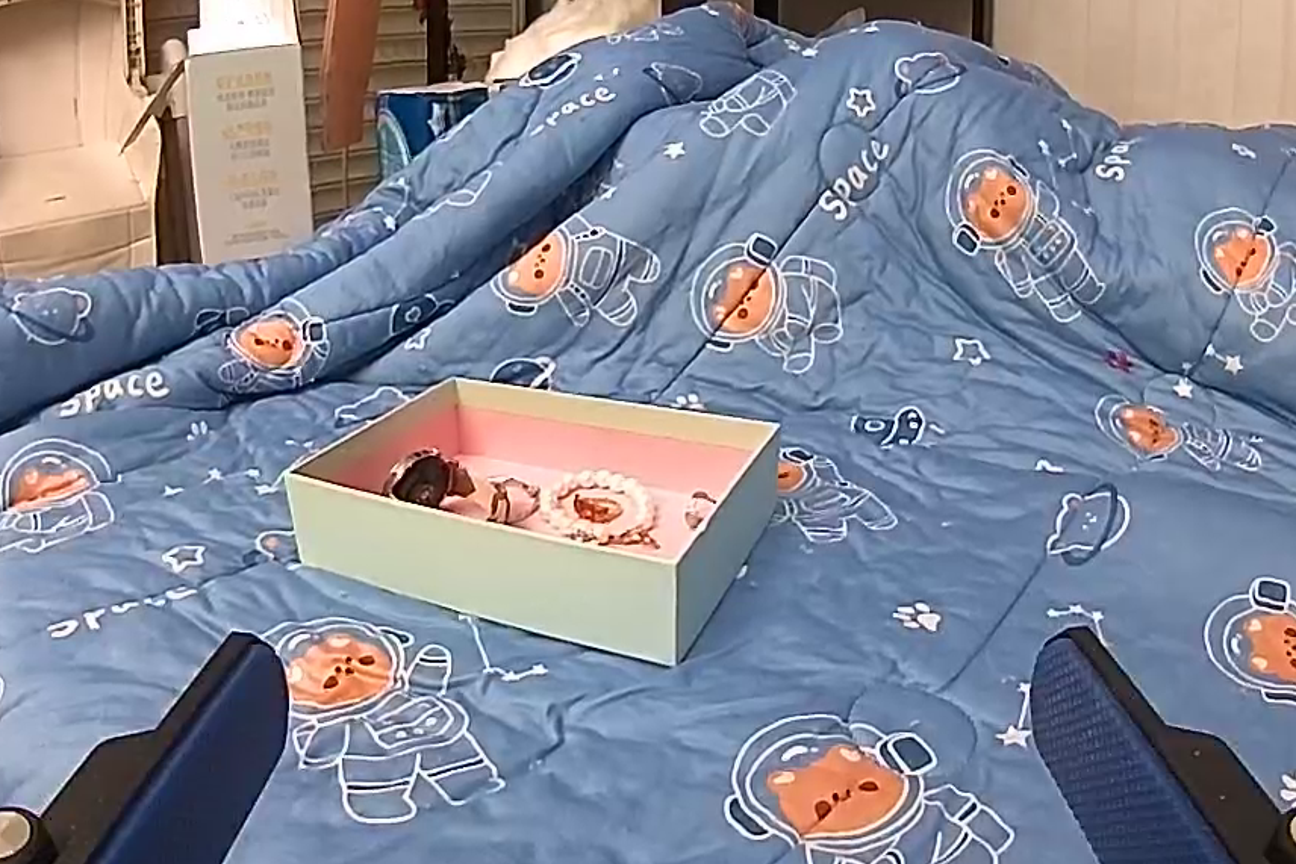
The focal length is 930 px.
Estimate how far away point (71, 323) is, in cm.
50.5
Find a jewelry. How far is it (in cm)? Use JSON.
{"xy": [601, 509], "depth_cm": 47.4}
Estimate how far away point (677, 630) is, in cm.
35.1
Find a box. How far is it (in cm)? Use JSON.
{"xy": [644, 604], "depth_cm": 35.0}
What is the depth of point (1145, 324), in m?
0.584
